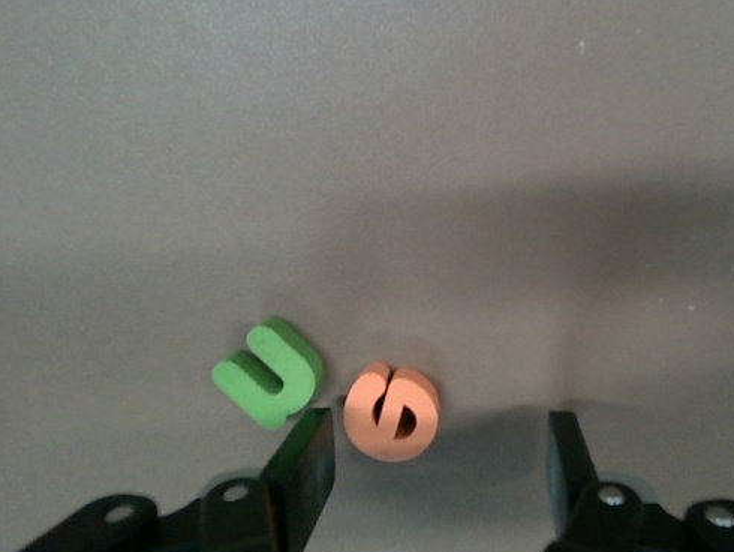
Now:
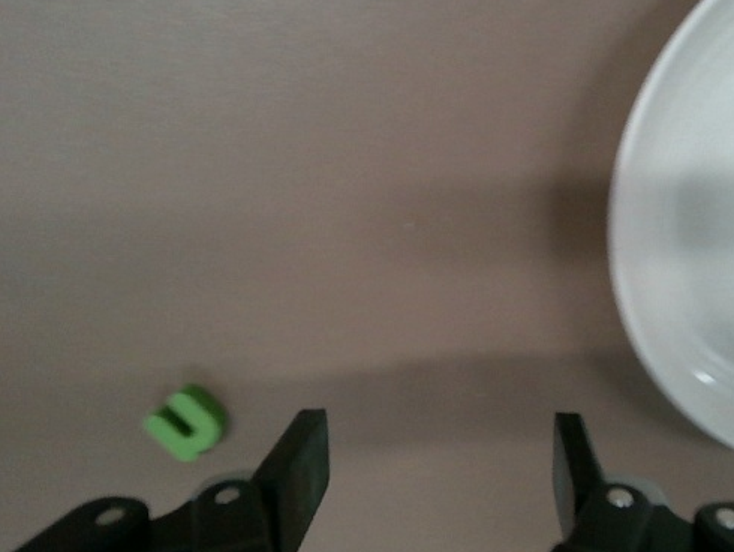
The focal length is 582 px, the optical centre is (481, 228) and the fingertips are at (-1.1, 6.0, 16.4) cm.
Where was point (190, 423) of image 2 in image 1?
[277, 372]
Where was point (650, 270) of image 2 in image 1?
out of view
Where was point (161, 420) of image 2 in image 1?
[237, 369]
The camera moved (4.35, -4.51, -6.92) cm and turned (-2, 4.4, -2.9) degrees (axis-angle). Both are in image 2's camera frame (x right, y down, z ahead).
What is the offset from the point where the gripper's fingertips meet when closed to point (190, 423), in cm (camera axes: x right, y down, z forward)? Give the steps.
Match in image 1: (277, 372)
Lens distortion: small
With the camera's turn undone = (277, 372) rotated by (2, -4.4, 2.9) degrees = (220, 343)
Disparity in y = 343 - 423 = -80 px
Pixels from centre = 343 - 228 = 115 px
Depth = (focal length * move down - pixels from centre * move ahead) / disparity = (582 * (-4.51) - 115 * (-6.92)) / (-80) = (-2624.82 - (-795.8)) / (-80) = -1829.02 / (-80) = 22.9 cm
Right of the camera = (x - centre x) * depth / focal length = (190 - 481) * 22.9 / 582 = -11.4 cm
Down from the camera = (y - centre y) * depth / focal length = (423 - 228) * 22.9 / 582 = 7.7 cm
From the fingertips = (right, down, depth) - fingertips = (-11.4, 7.7, 22.9) - (-1.1, 6.0, 16.4) = (-10.3, 1.7, 6.5) cm
Is that point where the fingertips would close? no
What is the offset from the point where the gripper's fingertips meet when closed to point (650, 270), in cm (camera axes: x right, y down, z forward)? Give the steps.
Match in image 1: out of view, so can't triangulate
Depth by eye ≈ 21.0 cm
Right of the camera = (x - centre x) * depth / focal length = (650 - 481) * 21.0 / 582 = 6.1 cm
Down from the camera = (y - centre y) * depth / focal length = (270 - 228) * 21.0 / 582 = 1.5 cm
From the fingertips = (right, down, depth) - fingertips = (6.1, 1.5, 21.0) - (-1.1, 6.0, 16.4) = (7.2, -4.5, 4.6) cm
Is that point where the fingertips would close? no
